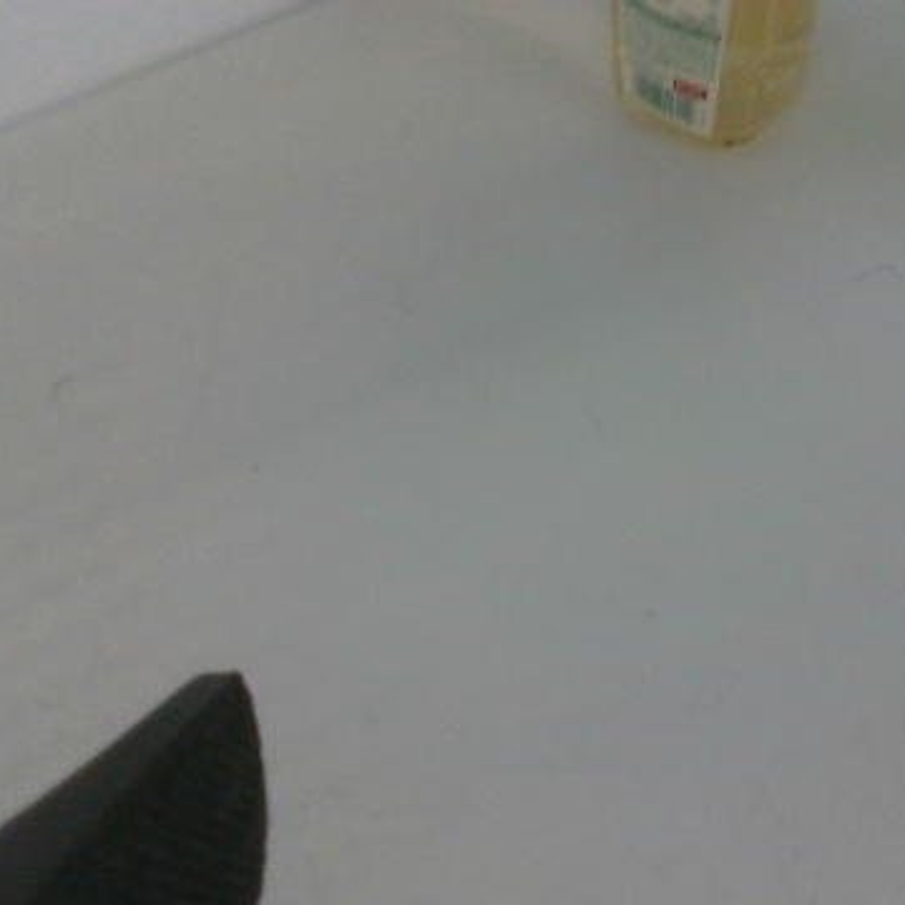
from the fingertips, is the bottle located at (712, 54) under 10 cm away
No

